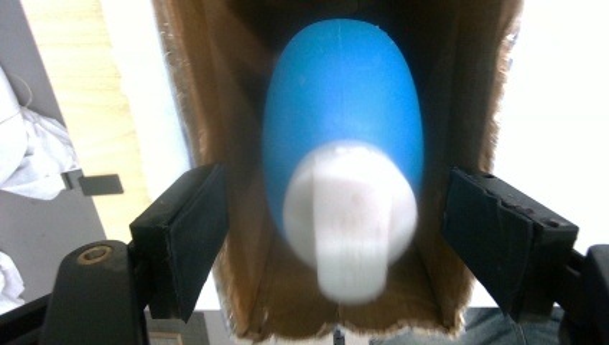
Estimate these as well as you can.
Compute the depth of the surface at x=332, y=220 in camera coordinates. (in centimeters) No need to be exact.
approx. 7 cm
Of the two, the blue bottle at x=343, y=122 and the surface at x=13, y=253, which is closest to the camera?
the blue bottle at x=343, y=122
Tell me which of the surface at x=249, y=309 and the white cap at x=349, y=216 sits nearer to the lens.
the white cap at x=349, y=216
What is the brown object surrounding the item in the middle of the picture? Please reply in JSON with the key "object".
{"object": "open cardboard box"}
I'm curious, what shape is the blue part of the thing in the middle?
It is a rounded, elongated oval.
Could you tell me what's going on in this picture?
A gripper with two black fingers is positioned over an open cardboard box that holds a blue bottle with a white top. Around the box are a pale wooden surface and bright white areas, with some white fabric at the left edge.
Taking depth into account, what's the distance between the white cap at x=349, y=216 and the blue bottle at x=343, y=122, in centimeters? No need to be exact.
approx. 3 cm
